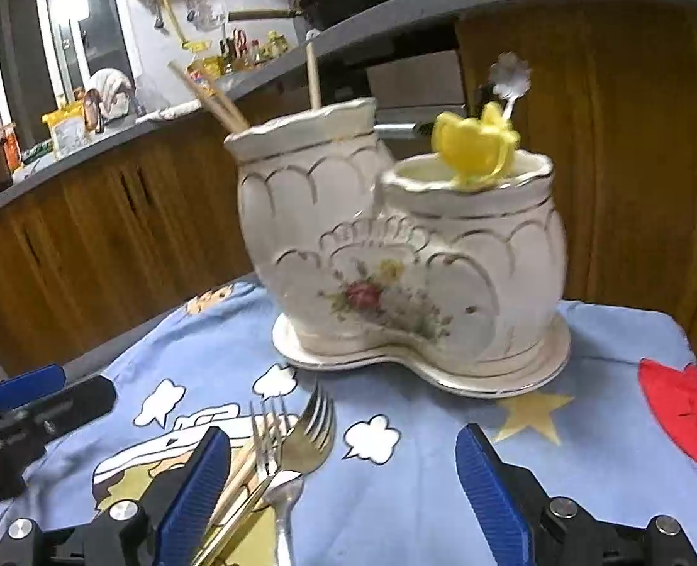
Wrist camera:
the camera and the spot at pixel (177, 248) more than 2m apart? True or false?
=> False
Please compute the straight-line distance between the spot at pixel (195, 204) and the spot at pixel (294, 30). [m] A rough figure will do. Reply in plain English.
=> 1.0m
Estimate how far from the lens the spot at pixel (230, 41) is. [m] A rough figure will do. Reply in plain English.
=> I'd estimate 1.4m.
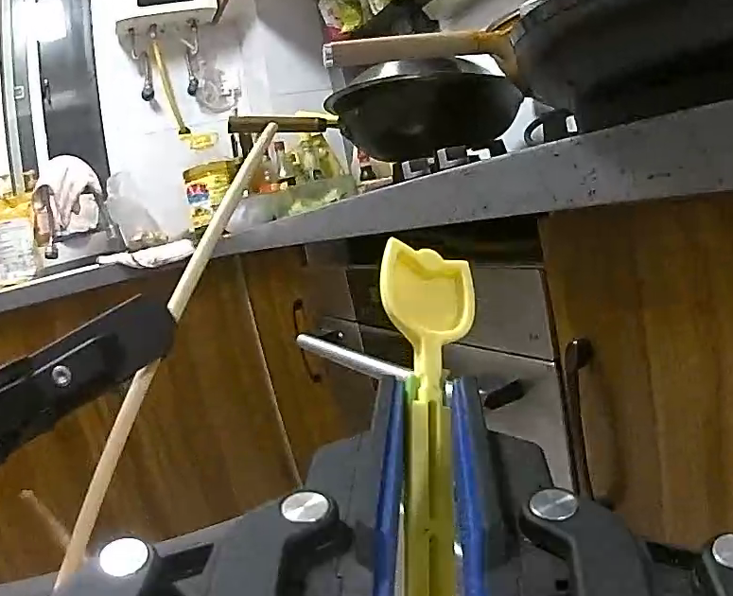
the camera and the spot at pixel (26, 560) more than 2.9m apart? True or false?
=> False
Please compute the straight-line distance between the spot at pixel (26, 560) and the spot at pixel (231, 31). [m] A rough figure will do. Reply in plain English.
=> 1.7m
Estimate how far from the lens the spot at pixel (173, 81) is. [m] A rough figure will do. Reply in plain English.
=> I'd estimate 1.8m.
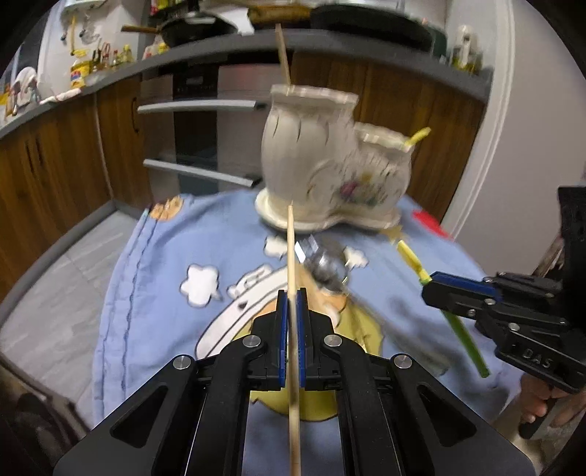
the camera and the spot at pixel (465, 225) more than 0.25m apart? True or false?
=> True
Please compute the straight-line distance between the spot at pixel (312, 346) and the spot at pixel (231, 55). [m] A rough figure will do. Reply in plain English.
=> 0.6m
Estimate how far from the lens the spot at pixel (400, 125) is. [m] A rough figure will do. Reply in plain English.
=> I'd estimate 0.4m.
